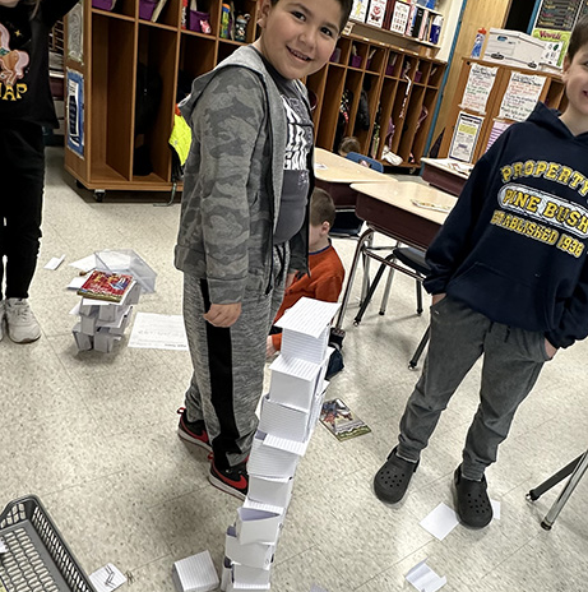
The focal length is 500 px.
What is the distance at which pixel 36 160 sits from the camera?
69.5 inches

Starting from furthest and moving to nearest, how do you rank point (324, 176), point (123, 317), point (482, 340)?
point (324, 176)
point (123, 317)
point (482, 340)

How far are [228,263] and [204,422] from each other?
70cm

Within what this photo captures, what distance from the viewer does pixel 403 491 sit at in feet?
5.14

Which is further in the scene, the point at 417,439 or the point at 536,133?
the point at 417,439

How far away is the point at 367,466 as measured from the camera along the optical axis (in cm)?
168

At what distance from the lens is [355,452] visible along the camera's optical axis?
5.70 ft

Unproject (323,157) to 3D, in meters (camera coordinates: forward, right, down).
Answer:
(2.89, 0.18, -0.82)

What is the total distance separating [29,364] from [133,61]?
2.16 m

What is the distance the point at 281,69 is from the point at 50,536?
1.17 meters

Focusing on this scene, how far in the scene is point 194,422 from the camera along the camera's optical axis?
1644 mm

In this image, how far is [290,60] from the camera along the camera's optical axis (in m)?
1.04

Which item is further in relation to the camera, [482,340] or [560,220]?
[482,340]

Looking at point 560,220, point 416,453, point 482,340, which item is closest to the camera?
point 560,220

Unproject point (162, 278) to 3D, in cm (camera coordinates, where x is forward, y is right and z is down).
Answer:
(266, -64, -10)

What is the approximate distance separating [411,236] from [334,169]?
0.71 meters

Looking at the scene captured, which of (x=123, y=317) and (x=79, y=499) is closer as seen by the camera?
(x=79, y=499)

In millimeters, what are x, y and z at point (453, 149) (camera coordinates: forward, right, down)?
(4978, 1682, -1540)

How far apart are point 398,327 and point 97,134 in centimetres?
239

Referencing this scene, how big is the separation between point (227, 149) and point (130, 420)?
1.07 metres

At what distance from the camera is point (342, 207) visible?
2587 mm

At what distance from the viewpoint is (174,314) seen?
237 cm

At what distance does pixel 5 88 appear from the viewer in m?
1.60
